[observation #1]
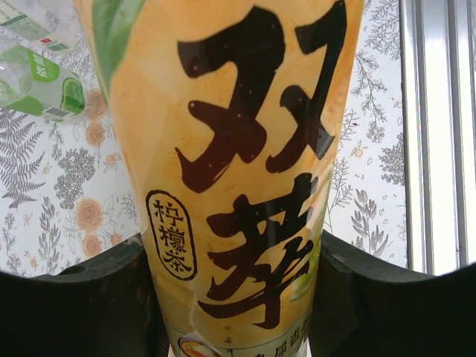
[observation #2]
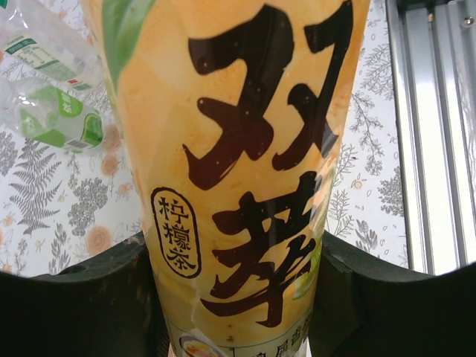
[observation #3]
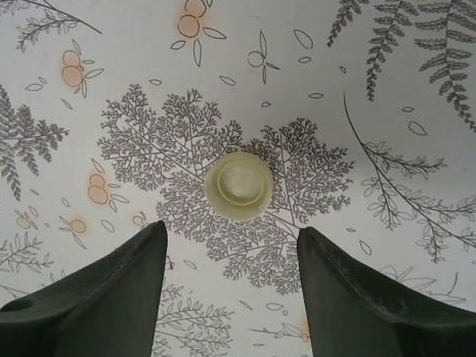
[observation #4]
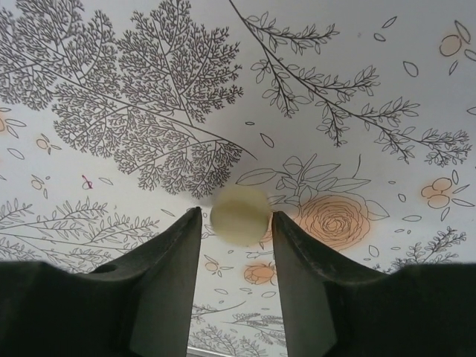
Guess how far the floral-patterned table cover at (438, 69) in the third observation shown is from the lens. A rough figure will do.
6 in
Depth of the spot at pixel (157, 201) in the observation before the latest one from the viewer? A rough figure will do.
8 in
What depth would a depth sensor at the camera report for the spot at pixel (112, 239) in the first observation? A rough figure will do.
15 in
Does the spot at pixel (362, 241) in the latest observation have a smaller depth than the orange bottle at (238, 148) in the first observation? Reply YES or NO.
NO
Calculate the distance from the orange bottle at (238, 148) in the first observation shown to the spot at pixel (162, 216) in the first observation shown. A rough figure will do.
1 in
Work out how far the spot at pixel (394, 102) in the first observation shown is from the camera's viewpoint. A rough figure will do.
12 in
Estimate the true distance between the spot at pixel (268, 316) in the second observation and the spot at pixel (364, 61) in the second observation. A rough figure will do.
14 in
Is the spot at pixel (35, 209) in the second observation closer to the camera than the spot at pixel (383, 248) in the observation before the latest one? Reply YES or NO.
NO
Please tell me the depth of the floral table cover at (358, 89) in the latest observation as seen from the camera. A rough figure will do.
5 in
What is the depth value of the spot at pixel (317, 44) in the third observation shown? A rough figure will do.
6 in
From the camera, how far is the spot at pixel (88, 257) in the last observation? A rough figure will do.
7 in
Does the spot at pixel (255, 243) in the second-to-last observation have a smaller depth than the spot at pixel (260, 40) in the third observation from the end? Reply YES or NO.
NO
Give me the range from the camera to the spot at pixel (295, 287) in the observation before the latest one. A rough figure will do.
8 in
